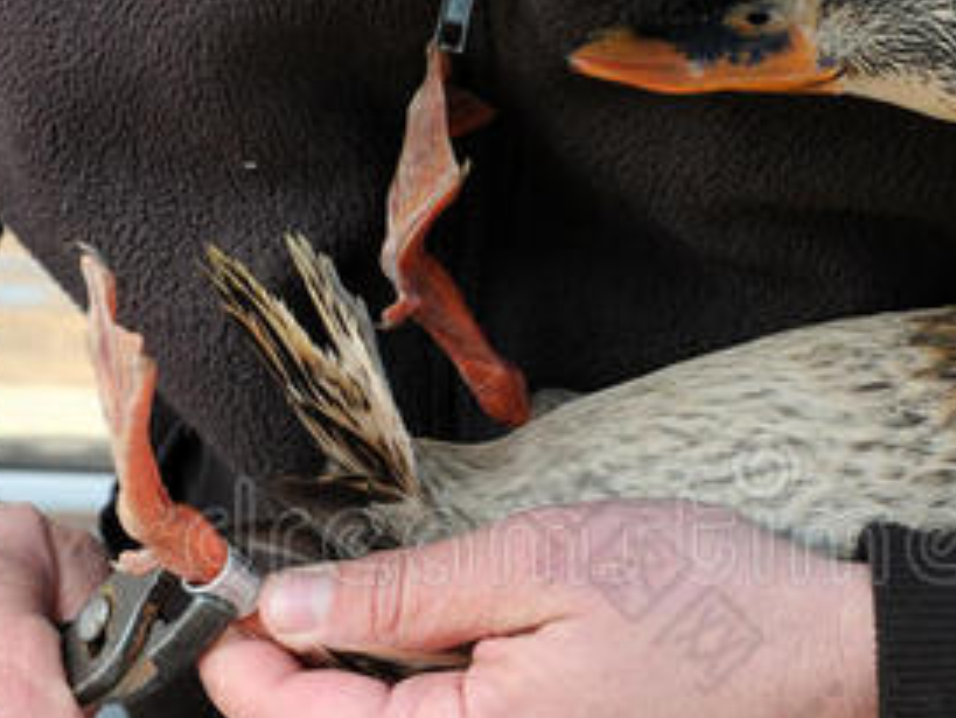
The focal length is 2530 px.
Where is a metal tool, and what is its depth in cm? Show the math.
Position in the image: (152, 628)
Opposite edges: (68, 674), (260, 576)
Apparent span = sqrt((260 - 68)^2 + (674 - 576)^2) = 216 px
True span ≈ 4.7 cm
Distance = focal length * true span / apparent span = 2530 * 4.7 / 216 = 55.1 cm
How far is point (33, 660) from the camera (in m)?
0.562
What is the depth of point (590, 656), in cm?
51.0
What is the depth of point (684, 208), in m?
0.602
